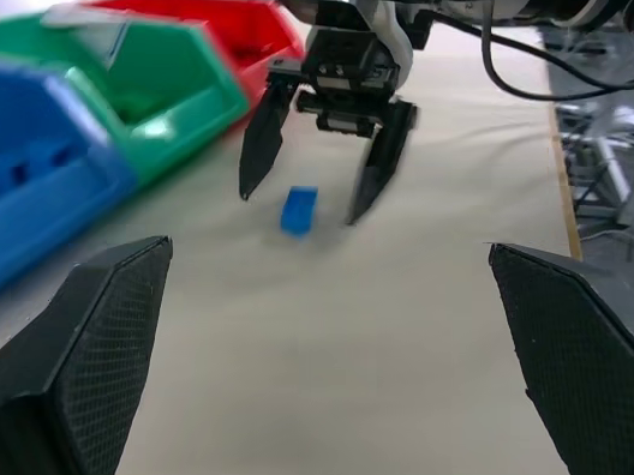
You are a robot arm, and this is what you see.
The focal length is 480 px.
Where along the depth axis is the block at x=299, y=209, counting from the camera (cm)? around 24.0 centimeters
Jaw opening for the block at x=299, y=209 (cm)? around 1.6 centimeters
